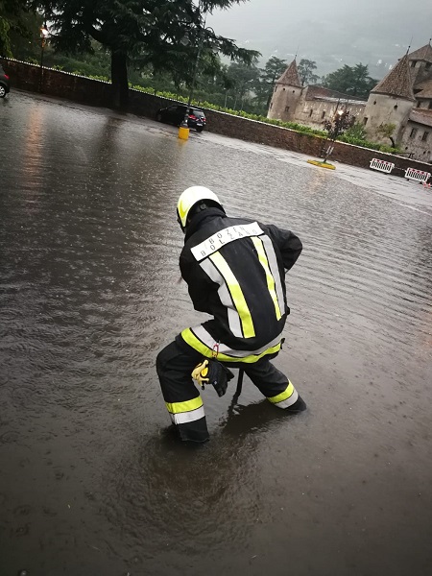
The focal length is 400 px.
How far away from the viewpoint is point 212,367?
2.35 metres

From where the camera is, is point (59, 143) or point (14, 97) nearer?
point (59, 143)

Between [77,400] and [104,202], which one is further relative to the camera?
[104,202]

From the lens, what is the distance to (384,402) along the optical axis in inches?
129

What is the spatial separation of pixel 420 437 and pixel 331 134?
32.6m

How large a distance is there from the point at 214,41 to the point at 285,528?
109ft

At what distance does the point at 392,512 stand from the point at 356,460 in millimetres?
370

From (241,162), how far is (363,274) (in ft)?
37.8

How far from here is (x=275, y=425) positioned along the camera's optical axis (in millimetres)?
2805

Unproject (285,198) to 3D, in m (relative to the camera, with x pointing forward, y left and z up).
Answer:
(10.95, -1.92, 2.48)

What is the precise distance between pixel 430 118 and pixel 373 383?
63.5m

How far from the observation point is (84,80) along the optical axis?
92.1 ft

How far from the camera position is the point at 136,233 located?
587 centimetres

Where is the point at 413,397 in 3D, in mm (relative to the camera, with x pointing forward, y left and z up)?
(3432, -1706, -950)

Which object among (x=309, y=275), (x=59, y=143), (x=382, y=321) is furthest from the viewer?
(x=59, y=143)

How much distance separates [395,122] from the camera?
169ft

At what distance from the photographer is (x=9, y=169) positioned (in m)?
7.21

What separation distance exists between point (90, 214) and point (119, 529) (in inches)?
199

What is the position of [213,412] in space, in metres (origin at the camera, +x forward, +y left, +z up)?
(2.83, 0.02, -0.89)

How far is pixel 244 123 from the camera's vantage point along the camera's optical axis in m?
31.9

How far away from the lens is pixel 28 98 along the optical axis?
20984mm

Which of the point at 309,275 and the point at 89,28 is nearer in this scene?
the point at 309,275

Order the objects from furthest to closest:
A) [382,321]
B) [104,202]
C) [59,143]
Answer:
[59,143] > [104,202] > [382,321]
